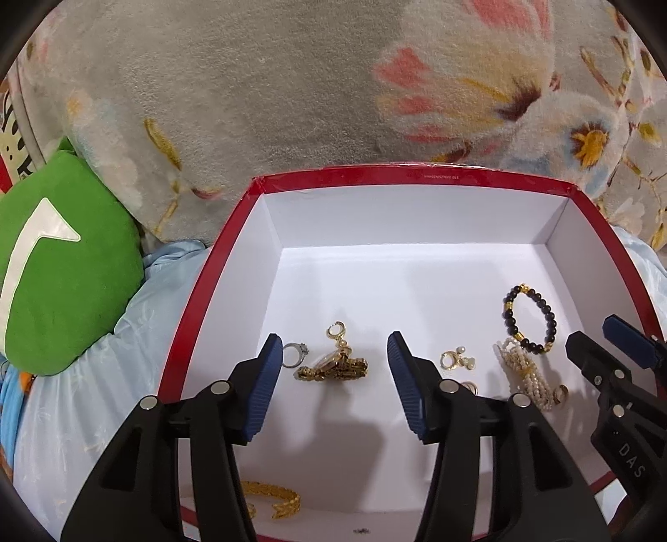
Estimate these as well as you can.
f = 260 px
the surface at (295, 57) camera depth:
153 mm
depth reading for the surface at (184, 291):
227 mm
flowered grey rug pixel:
(291, 84)
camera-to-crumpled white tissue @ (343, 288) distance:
not found
